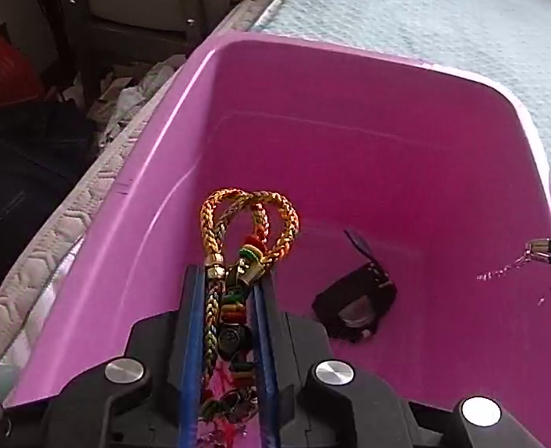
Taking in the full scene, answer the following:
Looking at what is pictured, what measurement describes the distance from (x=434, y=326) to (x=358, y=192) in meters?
0.137

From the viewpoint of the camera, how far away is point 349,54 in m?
0.333

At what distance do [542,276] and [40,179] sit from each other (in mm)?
642

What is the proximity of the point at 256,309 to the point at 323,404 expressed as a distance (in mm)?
30

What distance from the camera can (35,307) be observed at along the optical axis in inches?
15.24

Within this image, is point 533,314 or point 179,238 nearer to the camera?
point 533,314

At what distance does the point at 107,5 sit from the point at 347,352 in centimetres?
82.4

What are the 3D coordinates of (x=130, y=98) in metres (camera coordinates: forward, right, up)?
(0.754, -0.242, 0.208)

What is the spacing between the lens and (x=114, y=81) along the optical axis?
38.31 inches

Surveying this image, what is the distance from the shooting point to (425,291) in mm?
427

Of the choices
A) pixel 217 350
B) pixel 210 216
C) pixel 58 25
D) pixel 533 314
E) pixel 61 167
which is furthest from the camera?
pixel 58 25

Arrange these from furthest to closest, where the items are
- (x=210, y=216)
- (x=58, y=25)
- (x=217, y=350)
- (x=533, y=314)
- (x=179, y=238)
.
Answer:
(x=58, y=25) → (x=179, y=238) → (x=533, y=314) → (x=210, y=216) → (x=217, y=350)

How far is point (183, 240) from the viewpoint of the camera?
33.7cm

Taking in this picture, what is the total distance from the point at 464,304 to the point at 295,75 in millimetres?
219

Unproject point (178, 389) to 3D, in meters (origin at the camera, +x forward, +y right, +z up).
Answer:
(0.079, -0.016, -0.029)

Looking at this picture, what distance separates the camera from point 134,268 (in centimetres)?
25.6

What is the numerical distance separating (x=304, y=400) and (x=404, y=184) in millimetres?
348

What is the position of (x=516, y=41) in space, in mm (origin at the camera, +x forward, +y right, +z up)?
(729, 437, 305)

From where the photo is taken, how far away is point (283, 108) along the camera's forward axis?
37.0 centimetres

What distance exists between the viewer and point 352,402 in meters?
0.077

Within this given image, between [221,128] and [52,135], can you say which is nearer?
[221,128]

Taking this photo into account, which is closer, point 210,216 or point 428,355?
point 210,216

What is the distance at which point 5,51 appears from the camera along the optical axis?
2.502 feet
